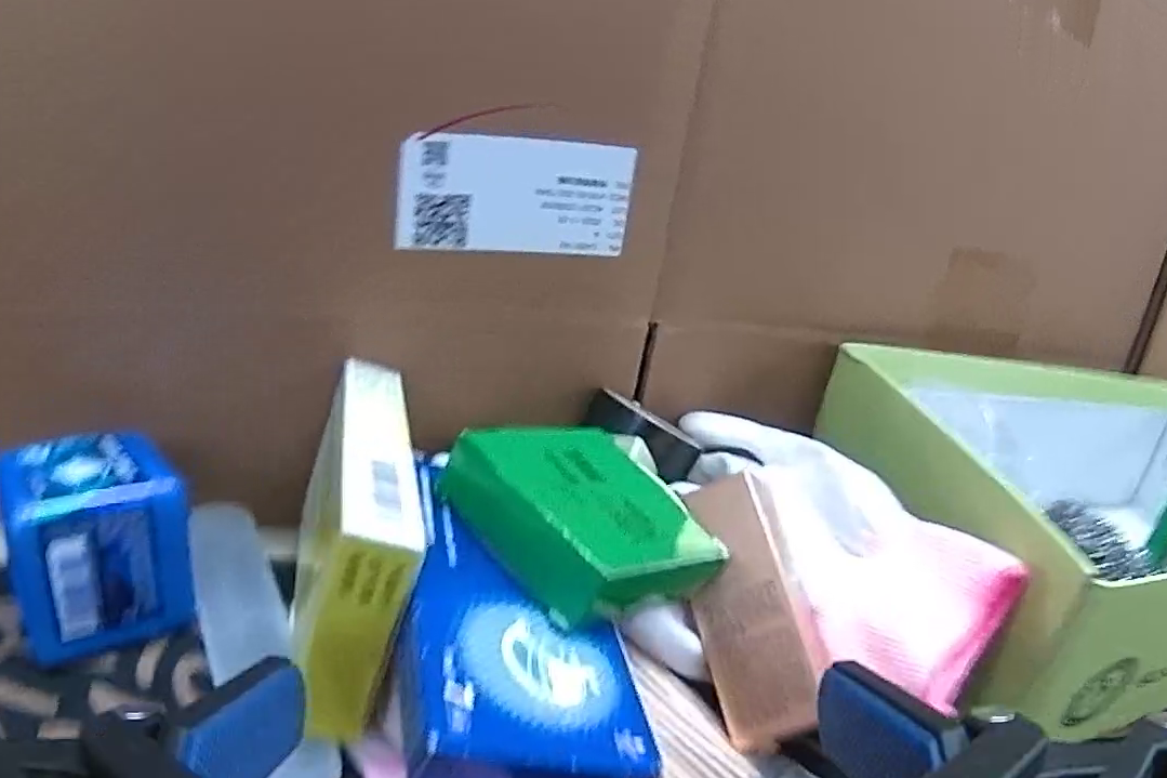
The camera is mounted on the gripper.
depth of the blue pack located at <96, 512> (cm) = 20.6
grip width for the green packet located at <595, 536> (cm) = 6.5
